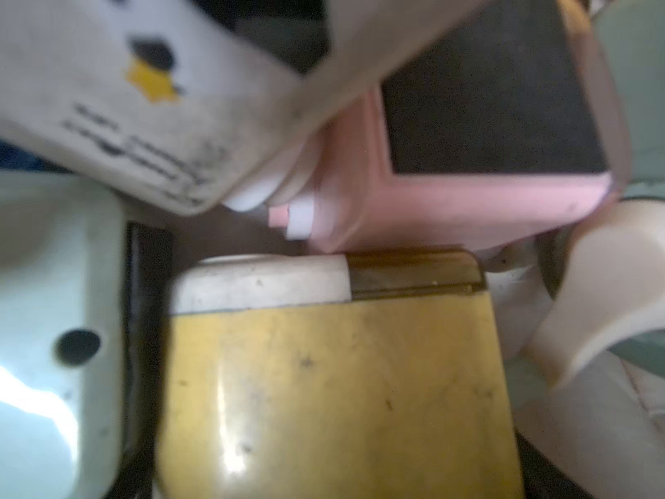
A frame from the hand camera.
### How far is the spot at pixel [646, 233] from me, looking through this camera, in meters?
0.066 m

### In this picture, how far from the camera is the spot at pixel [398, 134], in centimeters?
4.8 cm

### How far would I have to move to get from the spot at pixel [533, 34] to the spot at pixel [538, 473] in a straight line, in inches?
3.3 in

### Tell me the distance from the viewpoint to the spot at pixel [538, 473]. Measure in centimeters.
6.2 cm

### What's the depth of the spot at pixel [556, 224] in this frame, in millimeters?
59 mm

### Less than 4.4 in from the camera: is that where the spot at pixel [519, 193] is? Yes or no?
Yes

